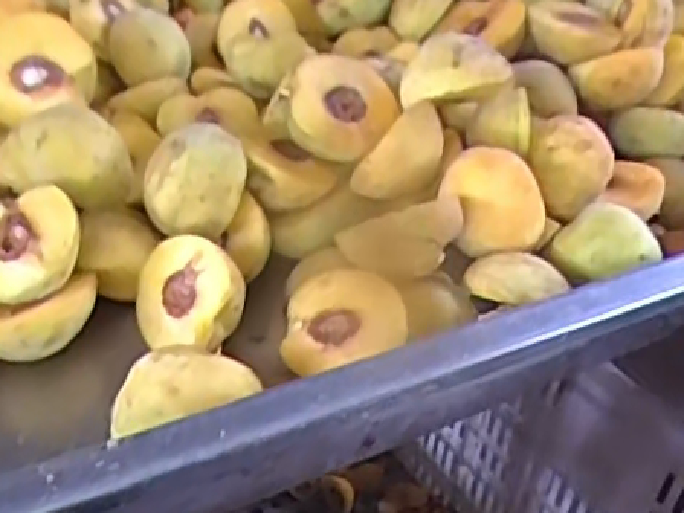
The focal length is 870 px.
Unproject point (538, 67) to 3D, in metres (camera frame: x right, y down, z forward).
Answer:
(0.128, -0.123, 0.572)

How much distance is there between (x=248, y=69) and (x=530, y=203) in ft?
0.70

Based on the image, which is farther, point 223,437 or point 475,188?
point 475,188

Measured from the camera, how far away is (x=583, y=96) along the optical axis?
596 millimetres

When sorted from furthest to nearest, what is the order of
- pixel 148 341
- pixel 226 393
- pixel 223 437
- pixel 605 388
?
pixel 605 388, pixel 148 341, pixel 226 393, pixel 223 437

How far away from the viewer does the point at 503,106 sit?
50.5 centimetres

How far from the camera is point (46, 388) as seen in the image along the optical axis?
43.9 cm

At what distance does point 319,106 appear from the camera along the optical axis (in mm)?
487

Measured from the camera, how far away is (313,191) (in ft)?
1.55

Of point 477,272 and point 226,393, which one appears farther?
point 477,272

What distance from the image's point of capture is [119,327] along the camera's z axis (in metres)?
0.46

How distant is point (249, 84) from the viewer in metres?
0.58

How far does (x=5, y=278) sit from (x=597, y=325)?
29.0 centimetres

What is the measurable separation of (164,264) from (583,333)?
0.702ft

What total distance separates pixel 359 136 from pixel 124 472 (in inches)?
9.25

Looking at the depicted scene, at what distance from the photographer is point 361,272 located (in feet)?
1.43

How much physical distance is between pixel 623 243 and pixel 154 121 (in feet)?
0.96

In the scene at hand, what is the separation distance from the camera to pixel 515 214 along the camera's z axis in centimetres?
46.3

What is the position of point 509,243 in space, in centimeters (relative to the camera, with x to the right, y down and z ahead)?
(9.0, -0.7, 47.1)

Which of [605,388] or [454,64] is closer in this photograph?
[454,64]

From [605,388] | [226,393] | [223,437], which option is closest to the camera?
[223,437]

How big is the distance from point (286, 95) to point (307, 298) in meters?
0.14

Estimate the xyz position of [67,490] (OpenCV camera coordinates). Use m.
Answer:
(-0.101, 0.086, 0.318)
